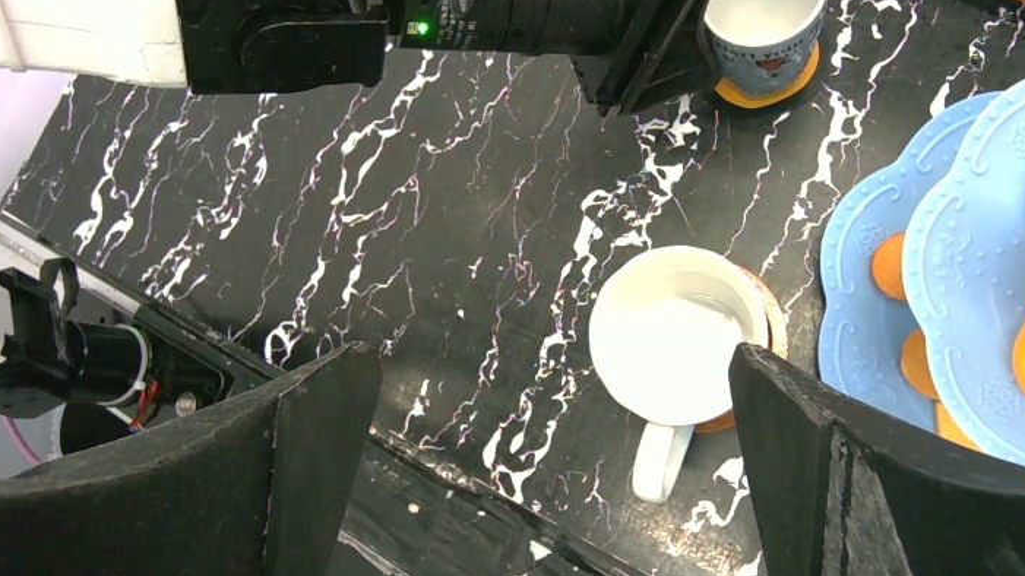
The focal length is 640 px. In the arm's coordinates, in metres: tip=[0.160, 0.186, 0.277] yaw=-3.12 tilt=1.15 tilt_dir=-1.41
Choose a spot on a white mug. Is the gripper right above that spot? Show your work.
White mug: pixel (679, 304)
Where the gripper would land: (671, 401)
Error right in the picture: about 0.004 m
Error up in the picture: about 0.050 m
Picture right, in the arm's axes = (cos(yaw), sin(yaw)) = (cos(-3.12), sin(-3.12)) = (-1.000, -0.022)
Picture up, in the arm's axes = (-sin(yaw), cos(yaw)) = (0.022, -1.000)
Move = error right * picture right + error up * picture up = 0.004 * (-1.000, -0.022) + 0.050 * (0.022, -1.000) = (-0.003, -0.050) m
Goal = tip + move = (0.160, 0.186) + (-0.003, -0.050) = (0.157, 0.136) m
Length of the move = sqrt((-0.003)^2 + (-0.050)^2) = 0.050 m
Lined up (within 0.02 m)? 0.050 >= 0.02, so no
